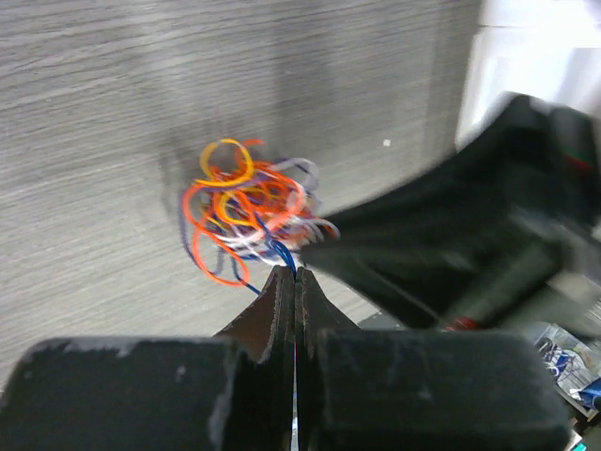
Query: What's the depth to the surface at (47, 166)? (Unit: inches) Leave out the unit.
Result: 6.4
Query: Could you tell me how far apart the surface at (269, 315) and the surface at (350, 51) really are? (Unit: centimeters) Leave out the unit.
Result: 17.3
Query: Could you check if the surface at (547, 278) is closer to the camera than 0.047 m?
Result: no
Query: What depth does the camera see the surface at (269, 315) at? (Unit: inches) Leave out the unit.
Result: 3.6
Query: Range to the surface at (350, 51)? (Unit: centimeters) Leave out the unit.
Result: 20.9
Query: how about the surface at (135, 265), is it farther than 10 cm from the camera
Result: yes
